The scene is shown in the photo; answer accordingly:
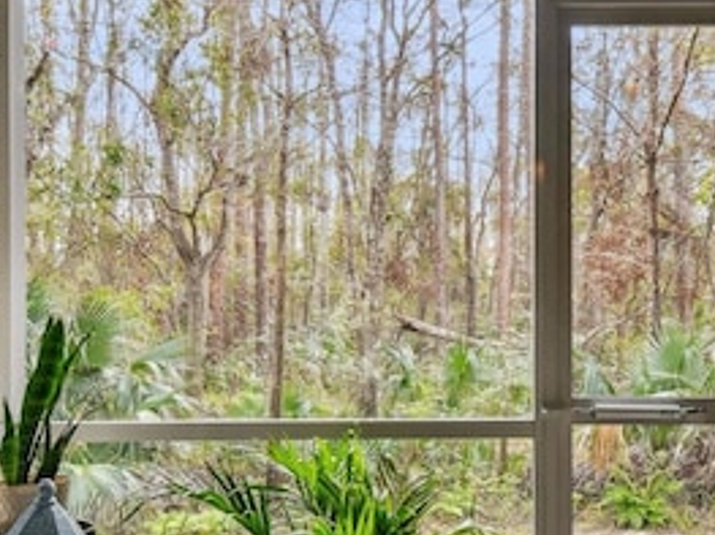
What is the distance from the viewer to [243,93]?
109 inches

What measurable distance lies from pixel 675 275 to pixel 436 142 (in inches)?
37.1

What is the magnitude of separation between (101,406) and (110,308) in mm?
335

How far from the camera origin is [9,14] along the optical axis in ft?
8.68

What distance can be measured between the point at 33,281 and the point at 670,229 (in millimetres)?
2135

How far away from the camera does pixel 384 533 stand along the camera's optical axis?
1.92 m

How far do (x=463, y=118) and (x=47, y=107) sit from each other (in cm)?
146

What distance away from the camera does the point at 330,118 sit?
8.89 feet

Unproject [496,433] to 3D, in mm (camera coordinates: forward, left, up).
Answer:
(2340, -460, -539)

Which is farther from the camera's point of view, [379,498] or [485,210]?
[485,210]

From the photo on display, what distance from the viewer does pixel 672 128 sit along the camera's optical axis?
7.67 ft

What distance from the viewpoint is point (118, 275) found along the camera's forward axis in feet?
9.08

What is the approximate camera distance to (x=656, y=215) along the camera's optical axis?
2.33 meters

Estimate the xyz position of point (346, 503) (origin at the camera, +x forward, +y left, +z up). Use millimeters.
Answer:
(1970, 15, -629)

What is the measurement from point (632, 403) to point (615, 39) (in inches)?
46.9

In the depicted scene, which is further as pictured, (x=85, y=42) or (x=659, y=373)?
(x=85, y=42)

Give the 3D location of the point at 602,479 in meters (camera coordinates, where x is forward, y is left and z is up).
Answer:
(2.31, -0.81, -0.70)

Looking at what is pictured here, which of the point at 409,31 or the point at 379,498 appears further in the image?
the point at 409,31

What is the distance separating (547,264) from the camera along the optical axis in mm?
2319

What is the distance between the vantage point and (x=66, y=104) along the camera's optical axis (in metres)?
2.88

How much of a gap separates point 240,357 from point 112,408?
439mm
